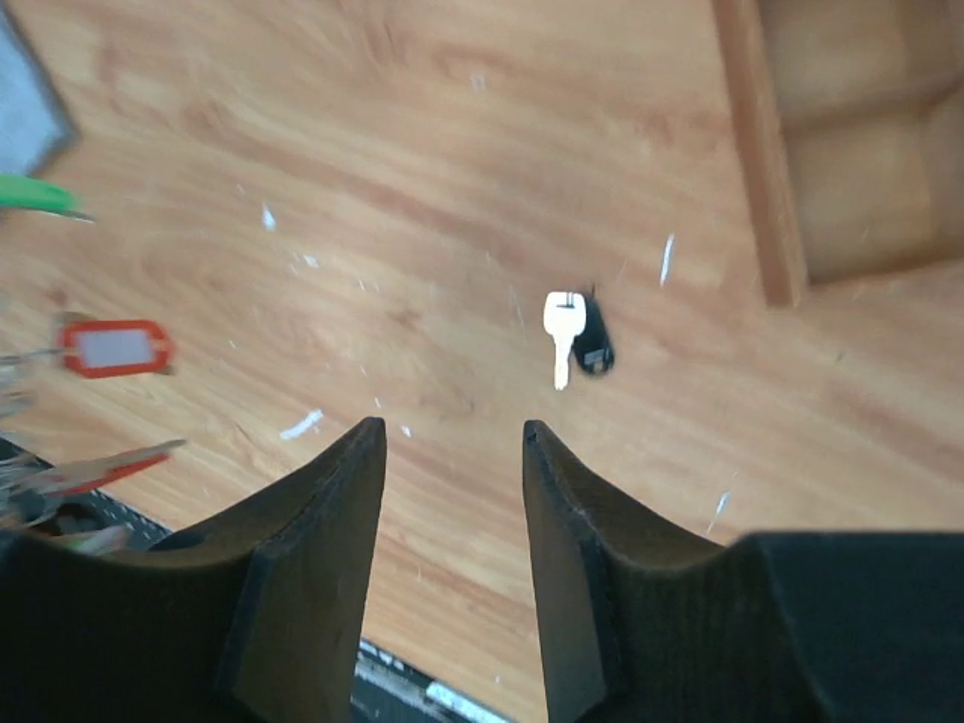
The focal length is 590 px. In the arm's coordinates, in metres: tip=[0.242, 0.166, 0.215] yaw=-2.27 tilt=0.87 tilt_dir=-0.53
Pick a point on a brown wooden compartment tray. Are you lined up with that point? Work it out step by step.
Brown wooden compartment tray: at (848, 86)
Where the gripper would land if it went straight down: (533, 387)
Error right in the picture ≈ 0.169 m
Error up in the picture ≈ 0.164 m
Picture right, in the arm's axes = (cos(yaw), sin(yaw)) = (cos(-2.27), sin(-2.27)) = (-0.644, -0.765)
Picture up, in the arm's axes = (-sin(yaw), cos(yaw)) = (0.765, -0.644)
Move = error right × picture right + error up × picture up = 0.169 × (-0.644, -0.765) + 0.164 × (0.765, -0.644) = (0.017, -0.235) m
Target = tip + move = (0.242, 0.166) + (0.017, -0.235) = (0.259, -0.069) m
Distance to move = √(0.017² + (-0.235)²) = 0.236 m
Lined up (within 0.02 m)? 0.236 ≥ 0.02, so no
